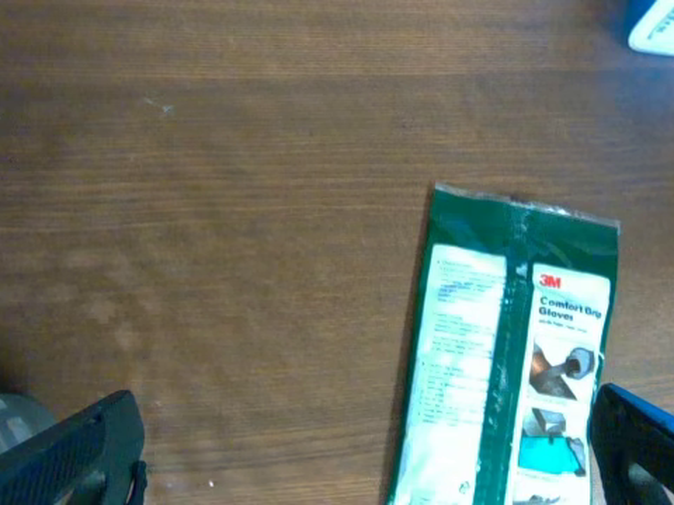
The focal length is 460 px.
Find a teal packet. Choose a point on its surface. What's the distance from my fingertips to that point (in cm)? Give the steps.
Where the fingertips would meet: pixel (364, 414), depth ≈ 9.5 cm
Teal packet: pixel (518, 268), depth ≈ 31.5 cm
Forward = object depth − fingertip depth = 31.5 − 9.5 = 22.0 cm
Right of the fingertips ≈ 10.4 cm
Down from the fingertips ≈ -2.3 cm
Total distance = √(forward² + right² + down²) = √(22.0² + 10.4² + (-2.3)²) = 24.4 cm
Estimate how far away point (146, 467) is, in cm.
28.5
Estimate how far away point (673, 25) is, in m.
0.33
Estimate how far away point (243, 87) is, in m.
0.33
